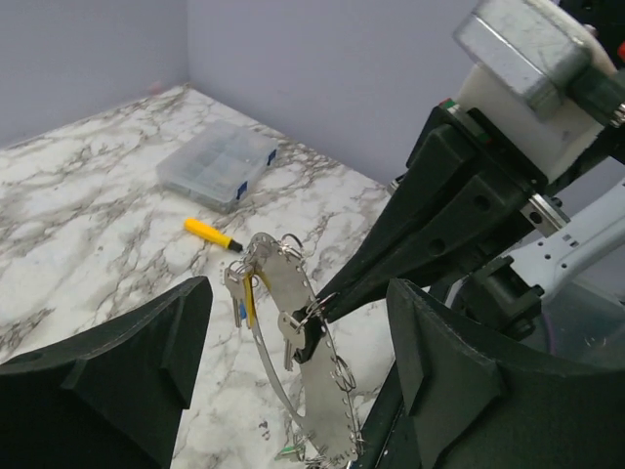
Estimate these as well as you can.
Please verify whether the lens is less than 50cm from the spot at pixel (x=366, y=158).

no

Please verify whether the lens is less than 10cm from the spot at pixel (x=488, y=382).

yes

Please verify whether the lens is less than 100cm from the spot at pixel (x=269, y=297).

yes

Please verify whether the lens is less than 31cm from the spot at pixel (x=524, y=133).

yes

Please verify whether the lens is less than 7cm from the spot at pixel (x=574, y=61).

no

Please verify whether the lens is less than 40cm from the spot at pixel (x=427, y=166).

yes

